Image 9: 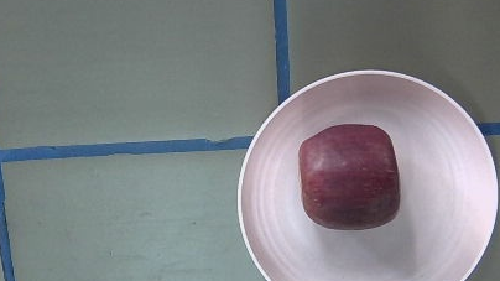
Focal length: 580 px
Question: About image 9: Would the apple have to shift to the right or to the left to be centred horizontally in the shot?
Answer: Left.

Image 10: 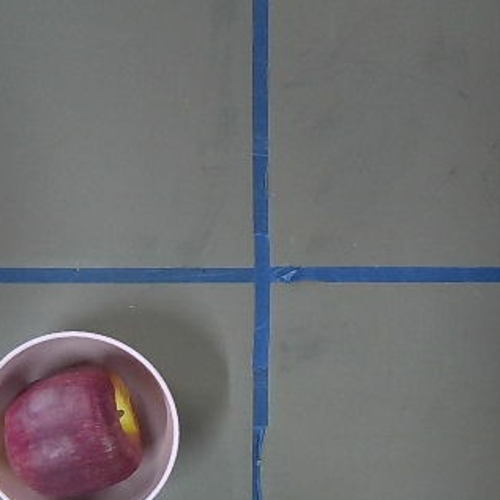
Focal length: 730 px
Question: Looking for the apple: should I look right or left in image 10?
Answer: Left.

